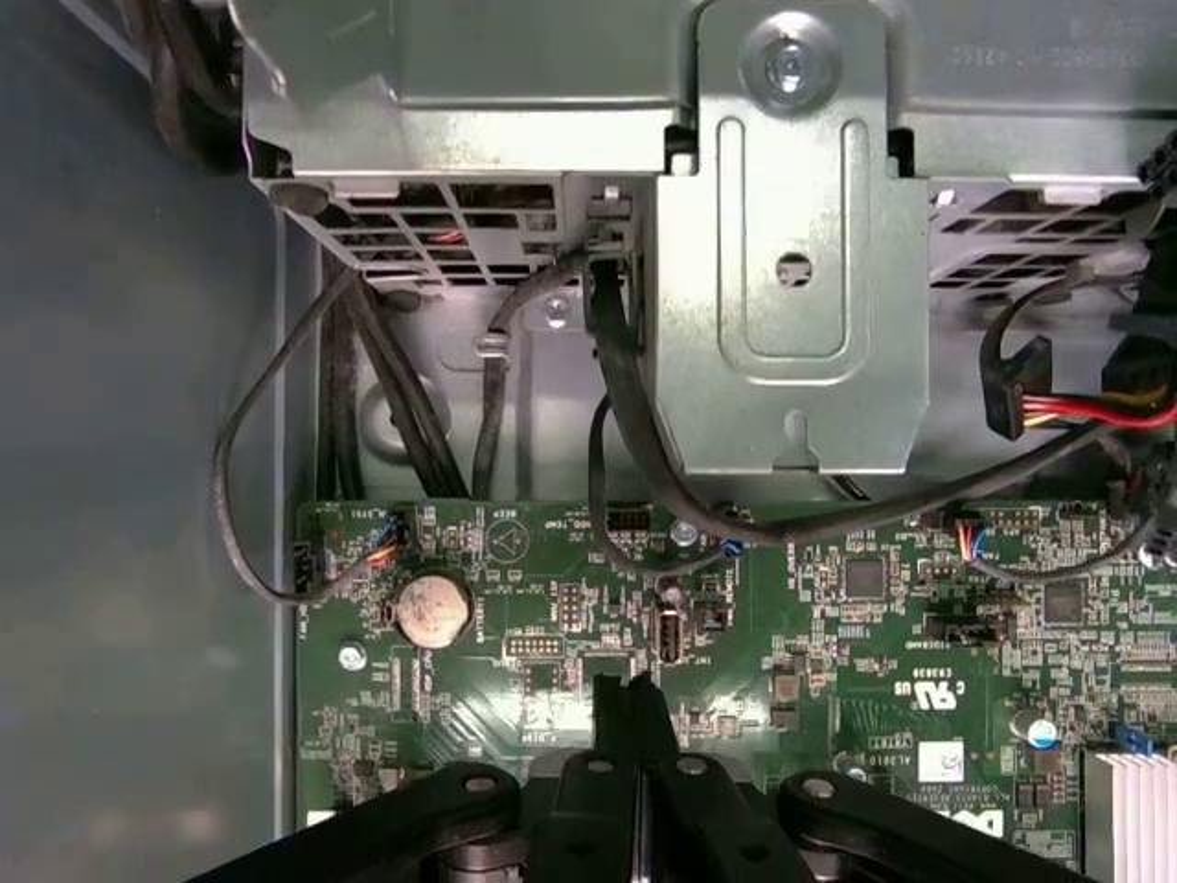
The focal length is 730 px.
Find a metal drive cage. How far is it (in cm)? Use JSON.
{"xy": [789, 238], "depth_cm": 12.8}
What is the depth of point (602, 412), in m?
0.22
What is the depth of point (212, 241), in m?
0.17
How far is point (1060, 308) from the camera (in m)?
0.23
